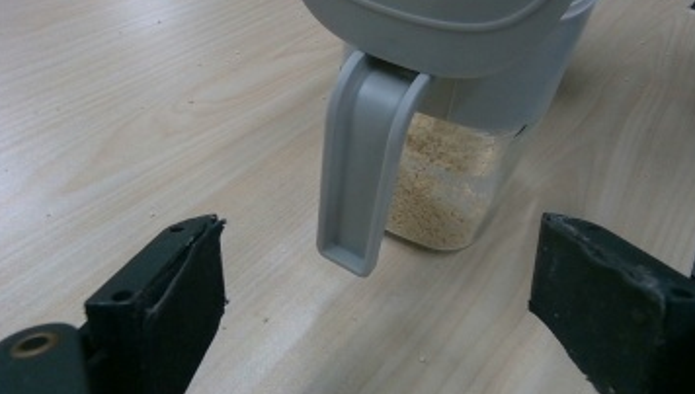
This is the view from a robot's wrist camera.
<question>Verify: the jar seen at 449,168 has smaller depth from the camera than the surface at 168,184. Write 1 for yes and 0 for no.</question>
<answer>1</answer>
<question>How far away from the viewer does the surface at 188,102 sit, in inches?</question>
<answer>10.0 inches.</answer>
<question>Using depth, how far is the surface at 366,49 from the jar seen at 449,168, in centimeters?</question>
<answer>5.8 centimeters.</answer>
